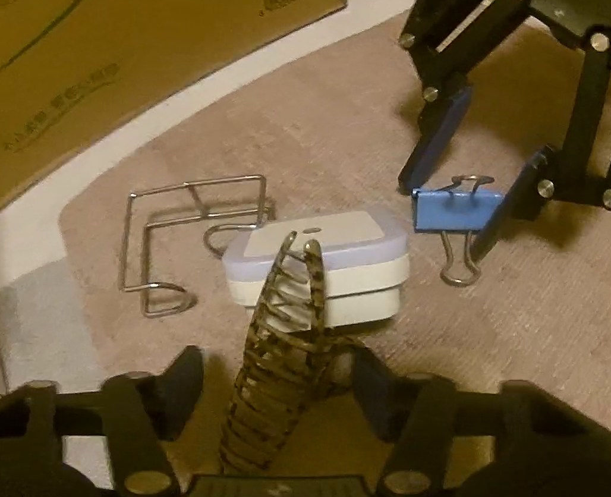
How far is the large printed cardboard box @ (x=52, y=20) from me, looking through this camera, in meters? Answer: ~0.185 m
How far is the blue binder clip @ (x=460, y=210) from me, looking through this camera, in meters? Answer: ~0.185 m
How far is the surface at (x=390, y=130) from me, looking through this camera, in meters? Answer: ~0.232 m
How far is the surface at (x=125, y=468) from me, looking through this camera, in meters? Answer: ~0.061 m
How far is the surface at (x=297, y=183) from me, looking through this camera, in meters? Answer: ~0.220 m
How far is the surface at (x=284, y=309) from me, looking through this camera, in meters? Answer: ~0.131 m
